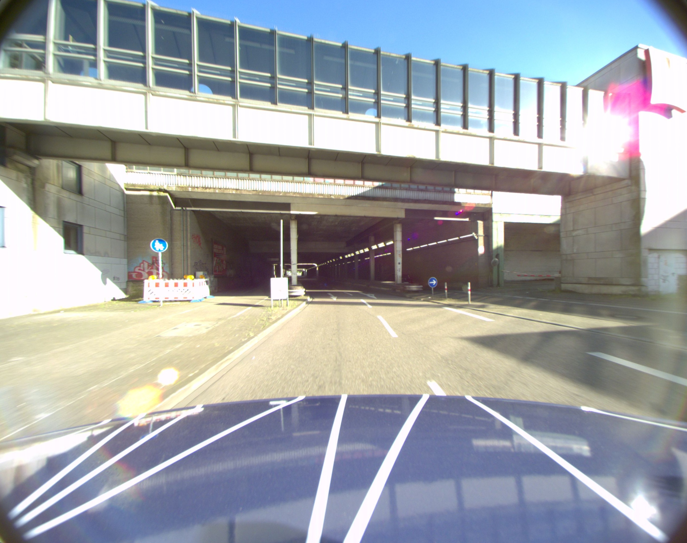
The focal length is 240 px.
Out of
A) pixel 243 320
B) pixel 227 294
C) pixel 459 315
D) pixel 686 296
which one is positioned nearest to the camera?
pixel 243 320

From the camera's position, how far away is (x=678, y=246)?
37.2 feet

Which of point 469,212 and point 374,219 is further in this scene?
point 374,219

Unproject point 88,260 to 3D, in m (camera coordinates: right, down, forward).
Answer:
(-11.58, -0.62, 10.91)

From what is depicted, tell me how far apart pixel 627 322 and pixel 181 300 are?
16.9m

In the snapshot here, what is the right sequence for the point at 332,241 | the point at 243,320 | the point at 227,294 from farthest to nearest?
1. the point at 332,241
2. the point at 227,294
3. the point at 243,320

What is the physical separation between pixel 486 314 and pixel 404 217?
10.3 meters

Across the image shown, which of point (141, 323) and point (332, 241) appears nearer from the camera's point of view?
point (141, 323)

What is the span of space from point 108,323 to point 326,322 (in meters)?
6.67

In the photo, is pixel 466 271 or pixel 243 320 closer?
pixel 243 320

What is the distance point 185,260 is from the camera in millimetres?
14193

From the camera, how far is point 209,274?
17.6 m

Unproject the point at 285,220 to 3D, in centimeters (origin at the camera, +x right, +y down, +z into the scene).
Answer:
(-508, -461, 2058)

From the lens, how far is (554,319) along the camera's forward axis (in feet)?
25.5

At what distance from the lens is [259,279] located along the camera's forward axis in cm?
4100

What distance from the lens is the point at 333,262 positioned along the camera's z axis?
158ft

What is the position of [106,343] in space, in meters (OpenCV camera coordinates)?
(-5.40, 1.57, 5.48)

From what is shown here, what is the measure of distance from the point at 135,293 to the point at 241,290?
773cm

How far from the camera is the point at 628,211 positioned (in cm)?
1115

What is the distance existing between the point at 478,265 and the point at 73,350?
2087 centimetres

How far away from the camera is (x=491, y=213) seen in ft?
60.4

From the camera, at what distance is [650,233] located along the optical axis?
10910 millimetres

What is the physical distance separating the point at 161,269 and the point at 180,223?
2.82 m
